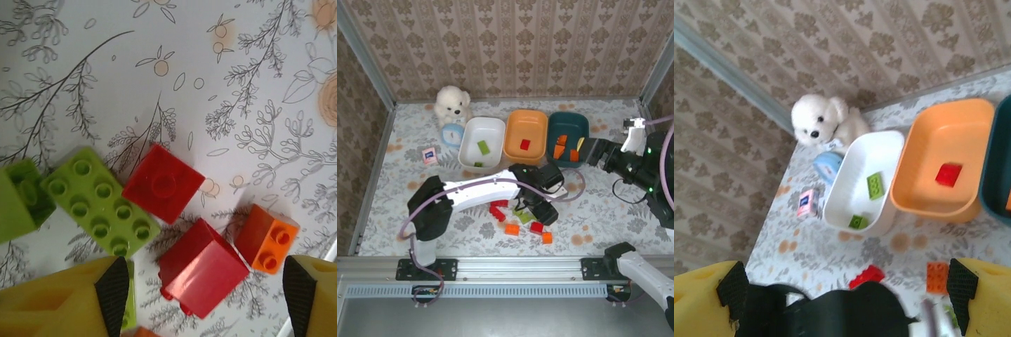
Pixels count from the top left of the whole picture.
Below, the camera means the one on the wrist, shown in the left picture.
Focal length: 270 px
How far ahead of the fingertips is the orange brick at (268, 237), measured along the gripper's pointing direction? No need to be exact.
2 inches

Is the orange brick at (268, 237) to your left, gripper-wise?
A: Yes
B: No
B

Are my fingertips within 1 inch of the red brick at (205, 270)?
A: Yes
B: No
B

